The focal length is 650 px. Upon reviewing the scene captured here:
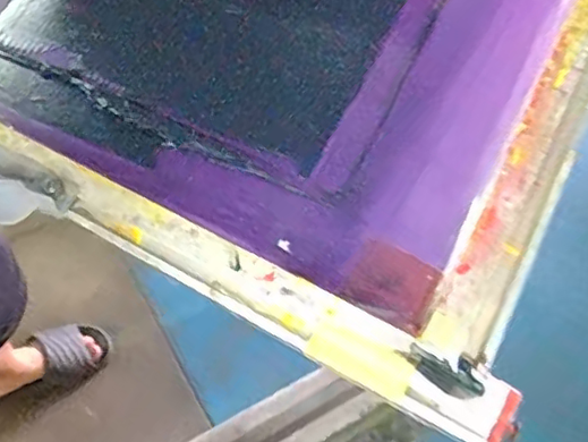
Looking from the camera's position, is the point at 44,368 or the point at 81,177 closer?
the point at 81,177

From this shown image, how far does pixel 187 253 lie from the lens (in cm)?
34.1

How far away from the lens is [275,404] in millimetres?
556

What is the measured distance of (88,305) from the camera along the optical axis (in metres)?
1.472

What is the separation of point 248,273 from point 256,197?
0.182ft

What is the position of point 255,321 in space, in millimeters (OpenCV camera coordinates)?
(-20, 48, 326)

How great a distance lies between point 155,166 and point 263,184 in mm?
66

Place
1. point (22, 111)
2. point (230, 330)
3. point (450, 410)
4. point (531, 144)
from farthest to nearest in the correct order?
point (230, 330) → point (22, 111) → point (531, 144) → point (450, 410)

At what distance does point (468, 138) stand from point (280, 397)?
29.0 cm

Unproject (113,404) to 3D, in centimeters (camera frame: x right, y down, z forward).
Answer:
(-39.0, 39.0, 140.4)

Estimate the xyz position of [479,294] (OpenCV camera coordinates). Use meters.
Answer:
(0.083, 0.033, 0.321)

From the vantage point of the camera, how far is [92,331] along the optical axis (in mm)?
1404

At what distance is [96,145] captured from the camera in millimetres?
388

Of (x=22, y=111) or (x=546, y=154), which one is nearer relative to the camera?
(x=546, y=154)

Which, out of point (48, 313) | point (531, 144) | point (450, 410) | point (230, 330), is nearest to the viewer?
point (450, 410)

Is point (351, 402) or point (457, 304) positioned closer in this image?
point (457, 304)

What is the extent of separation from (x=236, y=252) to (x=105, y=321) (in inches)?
48.35

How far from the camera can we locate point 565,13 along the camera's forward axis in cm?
37.6

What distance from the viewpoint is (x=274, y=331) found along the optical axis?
32.4 cm

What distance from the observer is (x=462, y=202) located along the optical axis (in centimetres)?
35.1

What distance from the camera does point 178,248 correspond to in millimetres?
342

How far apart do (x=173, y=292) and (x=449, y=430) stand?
1.009m

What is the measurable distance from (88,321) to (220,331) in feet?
1.323
